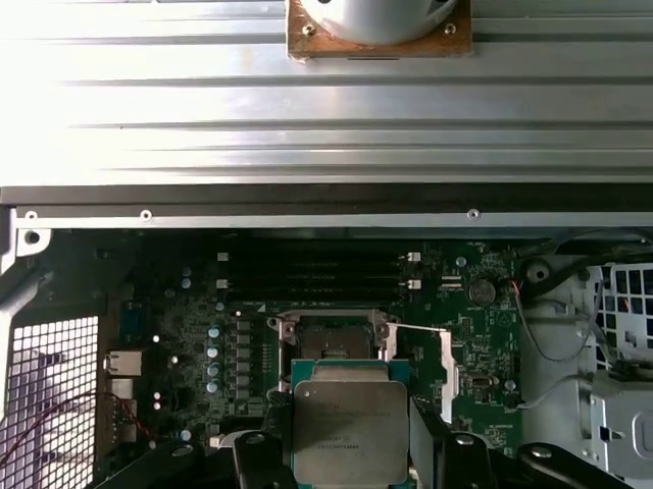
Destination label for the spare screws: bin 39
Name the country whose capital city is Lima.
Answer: Lima is the capital of Peru.
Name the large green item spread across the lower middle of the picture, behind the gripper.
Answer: A computer circuit board.
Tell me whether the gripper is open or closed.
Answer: The gripper is closed on the item between its fingers.
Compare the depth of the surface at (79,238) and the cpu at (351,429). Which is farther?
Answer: the surface at (79,238)
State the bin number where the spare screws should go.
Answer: The spare screws should go in bin 39.
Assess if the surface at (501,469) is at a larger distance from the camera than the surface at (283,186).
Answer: no
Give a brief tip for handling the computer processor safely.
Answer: Hold it by its edges.
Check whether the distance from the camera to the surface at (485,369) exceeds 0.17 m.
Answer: yes
